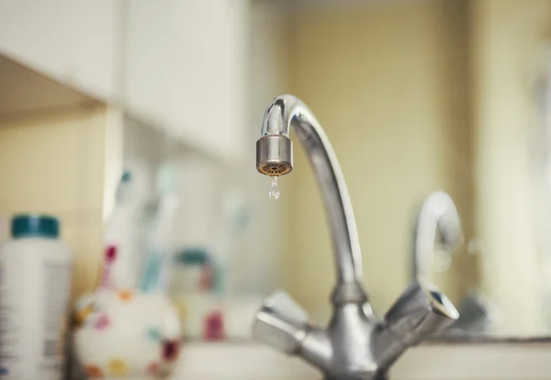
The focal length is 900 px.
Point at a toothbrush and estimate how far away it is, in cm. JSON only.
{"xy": [161, 234], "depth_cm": 80.7}
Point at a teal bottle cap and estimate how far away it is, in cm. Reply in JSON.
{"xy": [35, 226], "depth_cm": 69.7}
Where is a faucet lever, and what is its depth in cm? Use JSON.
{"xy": [420, 313], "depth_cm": 62.1}
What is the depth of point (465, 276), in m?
0.78
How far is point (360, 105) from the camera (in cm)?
82.9
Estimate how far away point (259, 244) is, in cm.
86.9
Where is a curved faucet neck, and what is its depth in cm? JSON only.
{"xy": [328, 184], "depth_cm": 64.8}
